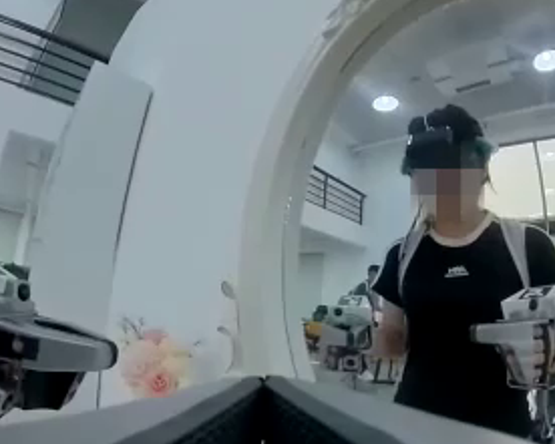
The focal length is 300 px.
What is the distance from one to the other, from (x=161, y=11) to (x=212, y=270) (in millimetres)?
1907

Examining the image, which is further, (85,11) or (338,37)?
(85,11)

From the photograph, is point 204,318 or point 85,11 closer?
point 204,318

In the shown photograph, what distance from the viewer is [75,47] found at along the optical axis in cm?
307.7

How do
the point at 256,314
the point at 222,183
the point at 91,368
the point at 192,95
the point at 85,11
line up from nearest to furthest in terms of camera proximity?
the point at 91,368
the point at 256,314
the point at 222,183
the point at 192,95
the point at 85,11

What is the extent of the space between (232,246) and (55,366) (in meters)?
0.291

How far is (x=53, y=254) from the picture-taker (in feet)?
2.736

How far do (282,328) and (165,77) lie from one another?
103.7 centimetres

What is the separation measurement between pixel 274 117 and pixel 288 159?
0.218ft

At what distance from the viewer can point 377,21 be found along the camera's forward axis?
0.337 m

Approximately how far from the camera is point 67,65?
303.9 centimetres

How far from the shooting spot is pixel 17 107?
2485mm

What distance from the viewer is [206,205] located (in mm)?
550

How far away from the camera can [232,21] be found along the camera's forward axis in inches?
27.21

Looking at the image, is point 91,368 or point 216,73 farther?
point 216,73

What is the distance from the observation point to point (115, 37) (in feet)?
11.511

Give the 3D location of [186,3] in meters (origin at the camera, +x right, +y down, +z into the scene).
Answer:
(-0.418, -1.020, 1.204)

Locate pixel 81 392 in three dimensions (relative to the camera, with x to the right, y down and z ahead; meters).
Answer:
(-0.662, 0.577, 0.833)

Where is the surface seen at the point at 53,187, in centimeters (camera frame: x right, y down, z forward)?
(-72.8, -11.5, 85.1)

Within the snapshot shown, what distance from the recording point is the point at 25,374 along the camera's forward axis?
0.702 ft

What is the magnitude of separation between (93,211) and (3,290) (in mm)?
811

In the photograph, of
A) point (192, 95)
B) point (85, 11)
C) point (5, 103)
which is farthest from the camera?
point (85, 11)

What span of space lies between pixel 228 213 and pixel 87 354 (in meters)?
0.306
